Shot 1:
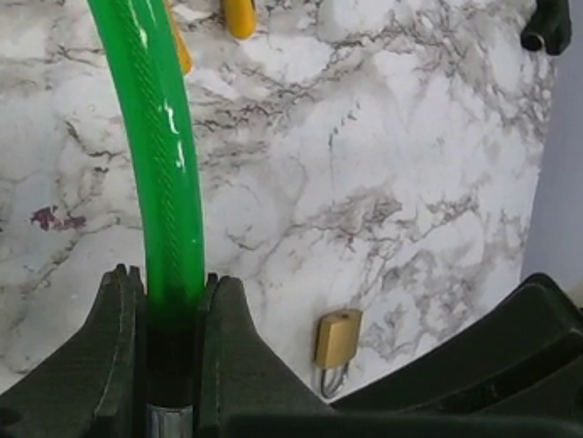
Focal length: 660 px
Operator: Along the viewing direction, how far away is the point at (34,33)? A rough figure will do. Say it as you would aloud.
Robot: Two hundred twenty-six millimetres
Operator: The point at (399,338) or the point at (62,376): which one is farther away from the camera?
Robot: The point at (399,338)
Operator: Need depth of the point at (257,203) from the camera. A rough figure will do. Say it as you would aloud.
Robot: Three hundred forty-eight millimetres
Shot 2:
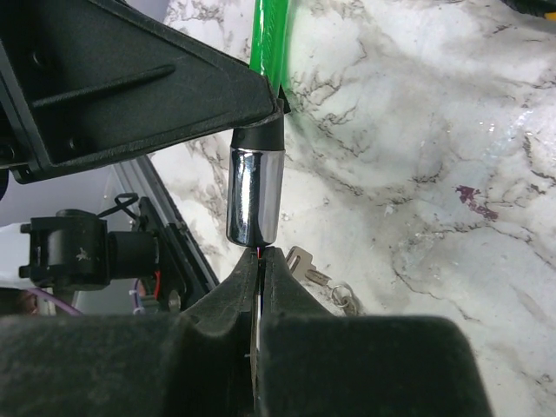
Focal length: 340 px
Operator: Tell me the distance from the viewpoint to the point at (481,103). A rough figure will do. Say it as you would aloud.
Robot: One hundred seventy-seven millimetres
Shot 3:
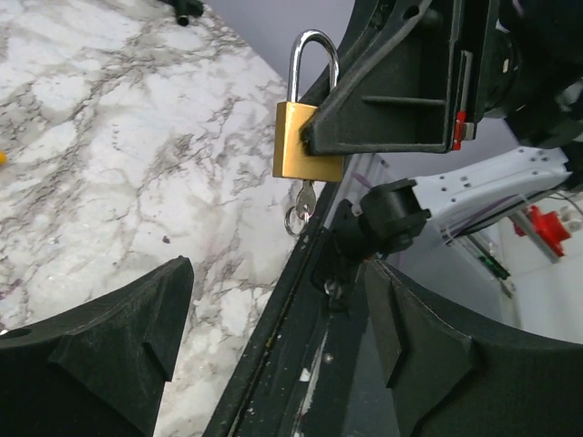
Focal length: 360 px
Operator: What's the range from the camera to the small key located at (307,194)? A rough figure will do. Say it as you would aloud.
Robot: One hundred sixty-two millimetres
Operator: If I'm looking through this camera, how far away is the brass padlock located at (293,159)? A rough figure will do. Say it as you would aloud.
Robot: One hundred forty-six millimetres
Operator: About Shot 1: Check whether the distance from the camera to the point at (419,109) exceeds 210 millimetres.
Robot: Yes
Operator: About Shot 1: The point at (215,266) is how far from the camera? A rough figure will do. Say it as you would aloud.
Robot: Three hundred thirty millimetres
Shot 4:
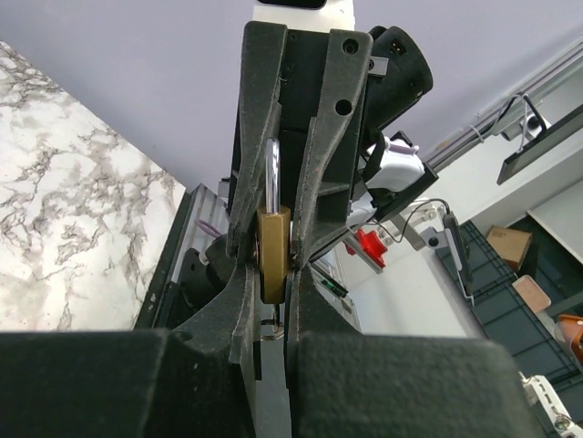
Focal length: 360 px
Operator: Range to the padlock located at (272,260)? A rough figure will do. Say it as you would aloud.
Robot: One hundred twenty-one millimetres
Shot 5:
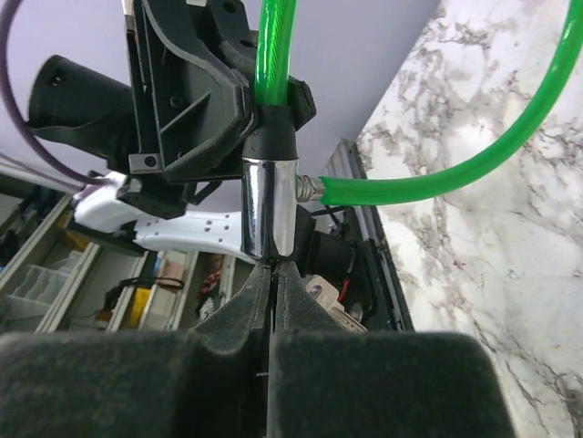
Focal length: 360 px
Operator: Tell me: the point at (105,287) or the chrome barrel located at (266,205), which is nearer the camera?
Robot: The chrome barrel located at (266,205)
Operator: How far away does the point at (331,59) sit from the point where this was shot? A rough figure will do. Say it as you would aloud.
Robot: Six hundred one millimetres
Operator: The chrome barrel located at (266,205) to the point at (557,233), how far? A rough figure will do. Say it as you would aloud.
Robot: Two hundred twenty-three millimetres
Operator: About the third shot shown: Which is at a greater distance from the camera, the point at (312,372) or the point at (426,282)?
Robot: The point at (426,282)
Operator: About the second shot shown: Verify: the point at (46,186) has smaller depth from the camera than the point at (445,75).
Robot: No
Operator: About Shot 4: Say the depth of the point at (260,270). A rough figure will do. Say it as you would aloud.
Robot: One hundred twenty-five millimetres
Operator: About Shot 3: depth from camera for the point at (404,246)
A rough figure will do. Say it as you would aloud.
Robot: Four hundred sixty-eight millimetres
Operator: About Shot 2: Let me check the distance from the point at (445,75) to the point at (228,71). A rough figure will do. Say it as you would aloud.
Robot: One hundred thirty-nine millimetres
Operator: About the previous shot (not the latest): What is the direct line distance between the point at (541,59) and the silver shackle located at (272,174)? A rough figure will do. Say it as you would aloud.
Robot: Seven hundred ninety-two millimetres
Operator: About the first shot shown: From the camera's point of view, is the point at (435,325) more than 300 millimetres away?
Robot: Yes
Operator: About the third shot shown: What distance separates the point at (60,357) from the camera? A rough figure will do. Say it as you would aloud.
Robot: Sixty-five millimetres
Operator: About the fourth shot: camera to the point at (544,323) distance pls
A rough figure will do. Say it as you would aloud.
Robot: Two thousand fifty millimetres
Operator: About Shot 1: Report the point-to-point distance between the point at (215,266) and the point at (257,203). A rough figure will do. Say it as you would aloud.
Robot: Forty-two millimetres
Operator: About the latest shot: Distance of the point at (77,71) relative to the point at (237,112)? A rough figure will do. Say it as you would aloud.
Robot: One hundred eighty-two millimetres
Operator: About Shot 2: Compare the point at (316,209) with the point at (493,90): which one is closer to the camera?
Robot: The point at (493,90)
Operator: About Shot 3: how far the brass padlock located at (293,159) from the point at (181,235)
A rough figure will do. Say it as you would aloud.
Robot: Two hundred ninety-one millimetres
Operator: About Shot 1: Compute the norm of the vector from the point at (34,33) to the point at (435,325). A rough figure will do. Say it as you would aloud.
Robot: Four hundred thirty-two millimetres
